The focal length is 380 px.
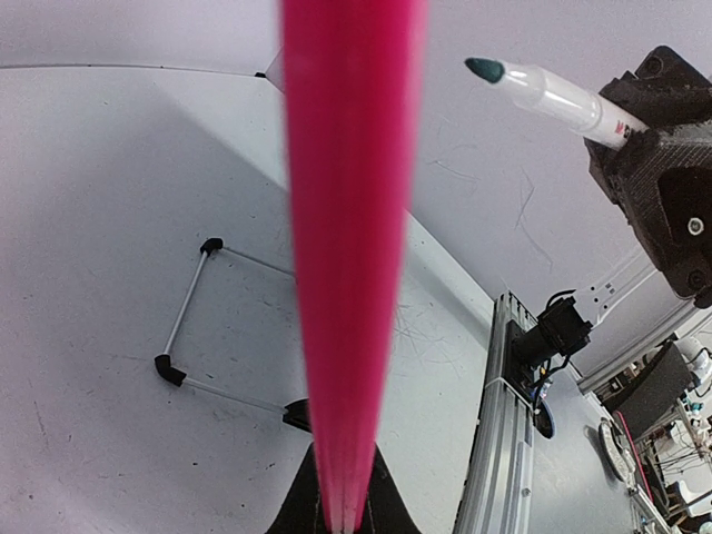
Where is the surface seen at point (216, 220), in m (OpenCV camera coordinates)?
(-0.136, -0.041, 0.378)

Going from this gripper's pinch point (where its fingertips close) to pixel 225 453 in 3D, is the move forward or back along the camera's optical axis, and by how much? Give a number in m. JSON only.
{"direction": "forward", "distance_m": 0.131}

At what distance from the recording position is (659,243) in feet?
0.31

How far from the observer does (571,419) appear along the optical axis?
591 millimetres

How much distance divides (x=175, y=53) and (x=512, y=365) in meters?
0.78

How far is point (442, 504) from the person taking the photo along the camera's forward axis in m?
0.30

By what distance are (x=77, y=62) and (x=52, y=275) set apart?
1.305 feet

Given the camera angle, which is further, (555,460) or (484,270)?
(484,270)

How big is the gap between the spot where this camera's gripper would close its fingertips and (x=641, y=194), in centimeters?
10.4

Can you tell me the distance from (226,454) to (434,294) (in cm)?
42.3

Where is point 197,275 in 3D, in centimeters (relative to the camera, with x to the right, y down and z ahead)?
(-13.1, 1.3, 31.6)

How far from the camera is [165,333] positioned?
0.26m

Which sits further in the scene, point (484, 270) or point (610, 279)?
point (484, 270)

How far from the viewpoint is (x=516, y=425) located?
0.45 metres

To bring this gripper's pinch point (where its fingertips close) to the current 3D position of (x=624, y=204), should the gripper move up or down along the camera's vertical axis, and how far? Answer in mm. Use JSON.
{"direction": "up", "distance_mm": 67}

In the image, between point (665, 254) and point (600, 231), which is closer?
point (665, 254)

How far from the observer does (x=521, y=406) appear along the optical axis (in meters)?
0.49

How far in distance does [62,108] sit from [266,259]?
0.30m

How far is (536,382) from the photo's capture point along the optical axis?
1.799 ft

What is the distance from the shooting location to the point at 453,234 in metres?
0.76

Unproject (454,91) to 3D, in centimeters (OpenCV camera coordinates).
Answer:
(21.1, -32.9, 67.1)

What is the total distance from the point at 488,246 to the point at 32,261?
2.443 feet

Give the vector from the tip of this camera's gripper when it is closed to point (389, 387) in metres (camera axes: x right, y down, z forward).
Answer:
(0.044, 0.079, 0.279)

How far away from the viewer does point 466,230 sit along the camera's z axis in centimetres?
75.1

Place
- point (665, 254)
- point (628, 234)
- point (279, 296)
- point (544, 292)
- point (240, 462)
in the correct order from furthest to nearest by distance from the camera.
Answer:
1. point (544, 292)
2. point (628, 234)
3. point (279, 296)
4. point (240, 462)
5. point (665, 254)

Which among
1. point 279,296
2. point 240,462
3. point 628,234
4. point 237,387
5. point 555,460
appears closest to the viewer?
point 240,462

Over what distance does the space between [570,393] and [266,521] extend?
2.320 ft
